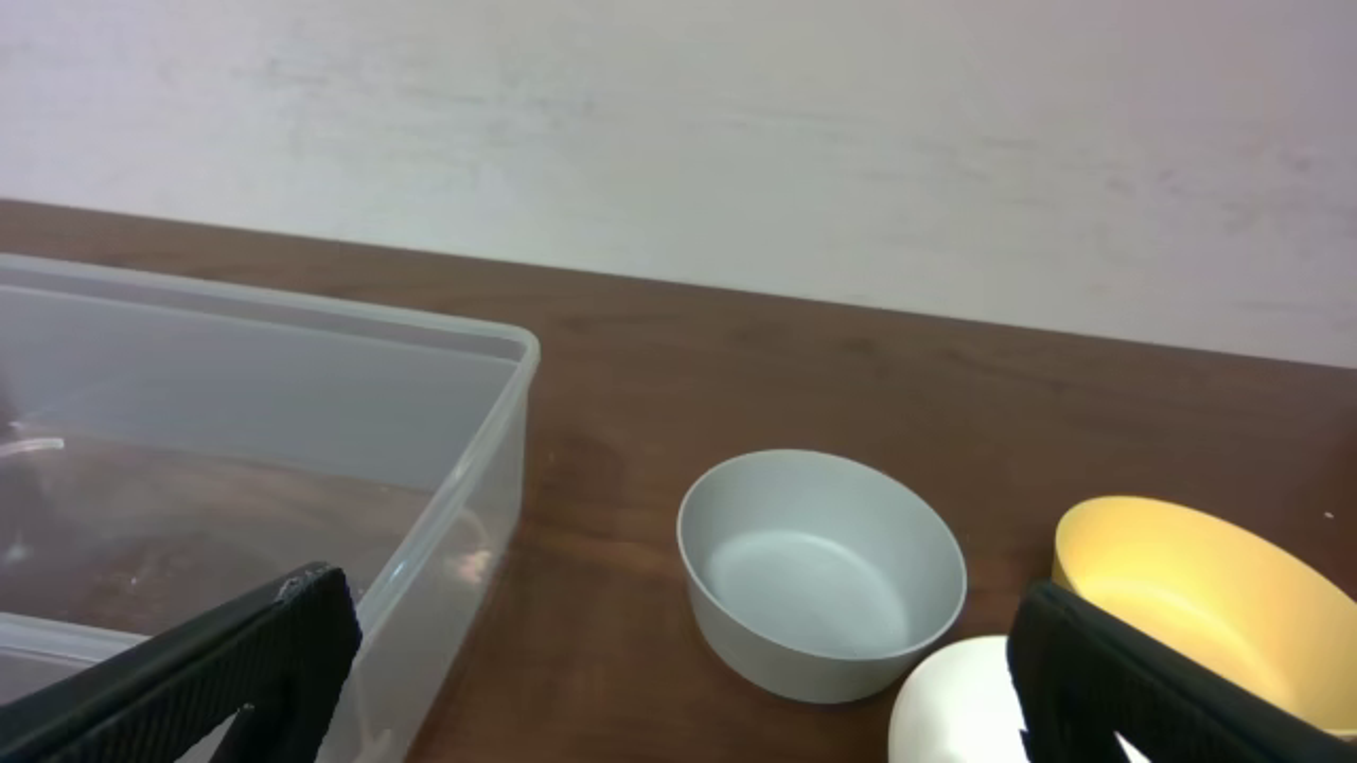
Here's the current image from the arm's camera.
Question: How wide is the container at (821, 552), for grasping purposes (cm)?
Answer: Looks like 11.6 centimetres.

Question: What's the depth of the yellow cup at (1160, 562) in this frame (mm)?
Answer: Estimated at 329 millimetres.

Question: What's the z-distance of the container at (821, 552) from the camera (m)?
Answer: Somewhere near 0.344 metres.

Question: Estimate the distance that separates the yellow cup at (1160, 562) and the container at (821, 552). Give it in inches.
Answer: About 6.4 inches apart.

